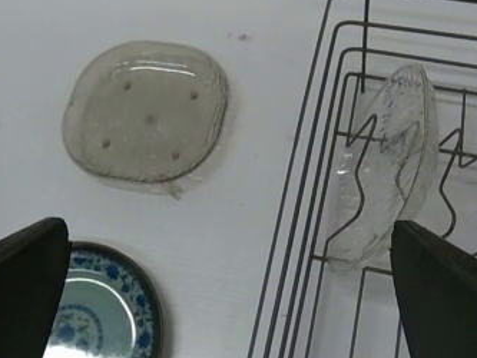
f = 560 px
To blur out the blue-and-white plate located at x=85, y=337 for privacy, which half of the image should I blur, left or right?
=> Left
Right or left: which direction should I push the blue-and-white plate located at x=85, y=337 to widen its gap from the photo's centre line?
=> Left
